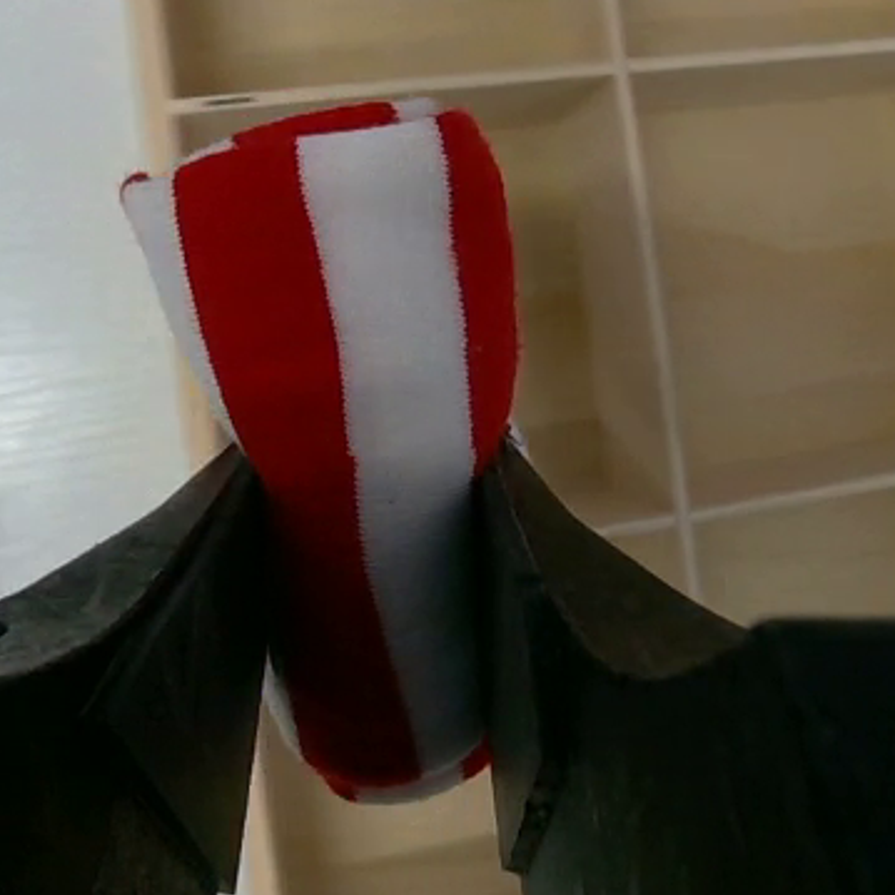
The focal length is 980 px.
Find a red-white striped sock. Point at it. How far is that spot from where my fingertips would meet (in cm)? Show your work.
Where the fingertips would meet: pixel (374, 453), depth: about 14.9 cm
Red-white striped sock: pixel (330, 248), depth: about 10.8 cm
Forward = object depth - fingertip depth = 10.8 - 14.9 = -4.1 cm
Right of the fingertips: about -0.3 cm
Down from the fingertips: about -2.8 cm
Total distance = sqrt(forward^2 + right^2 + down^2) = sqrt((-4.1)^2 + (-0.3)^2 + (-2.8)^2) = 5.0 cm
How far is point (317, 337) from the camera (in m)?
0.11
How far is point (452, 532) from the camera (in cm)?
11.8
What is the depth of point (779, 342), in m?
0.29
